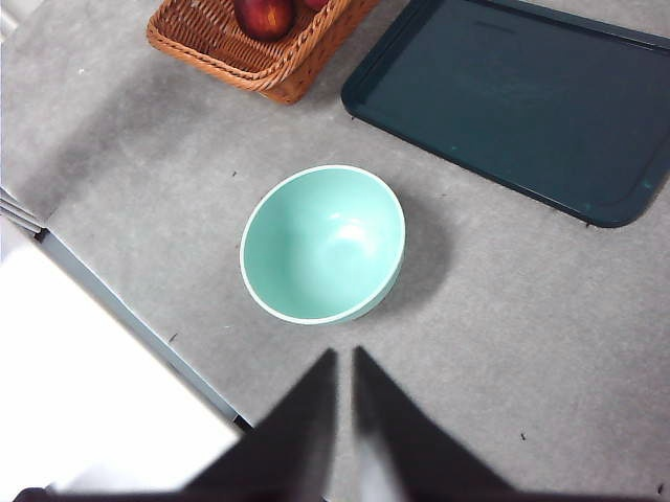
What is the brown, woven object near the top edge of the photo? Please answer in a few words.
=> A wicker basket
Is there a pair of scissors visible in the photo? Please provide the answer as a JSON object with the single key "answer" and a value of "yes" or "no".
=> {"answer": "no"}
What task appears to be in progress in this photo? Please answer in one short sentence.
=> A gripper appears to be positioned to handle items on a grey surface, though the exact task is not clear.
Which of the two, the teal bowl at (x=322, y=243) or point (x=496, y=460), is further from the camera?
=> the teal bowl at (x=322, y=243)
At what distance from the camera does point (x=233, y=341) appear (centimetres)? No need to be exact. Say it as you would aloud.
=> thirty-eight centimetres
